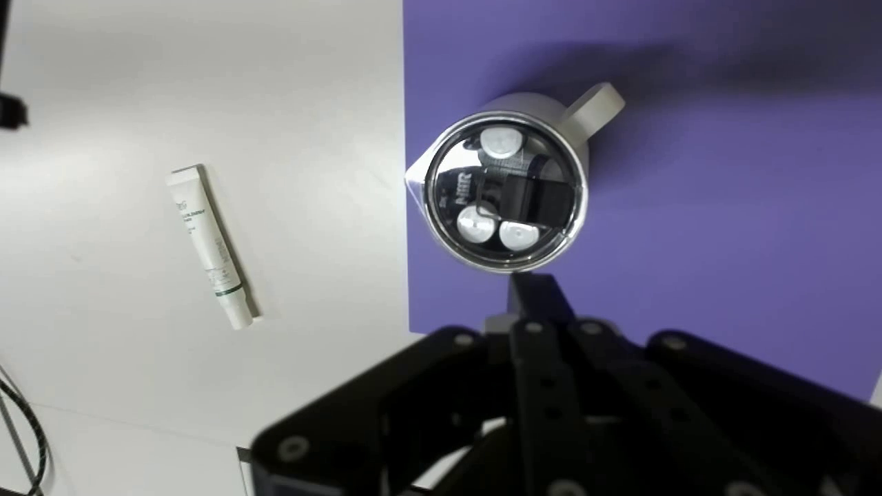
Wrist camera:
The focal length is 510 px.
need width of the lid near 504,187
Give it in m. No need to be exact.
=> Around 0.08 m
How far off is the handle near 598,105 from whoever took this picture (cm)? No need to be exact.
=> Around 24 cm
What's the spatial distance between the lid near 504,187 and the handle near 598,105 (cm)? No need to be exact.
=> Around 6 cm
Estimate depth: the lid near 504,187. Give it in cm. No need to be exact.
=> Around 26 cm
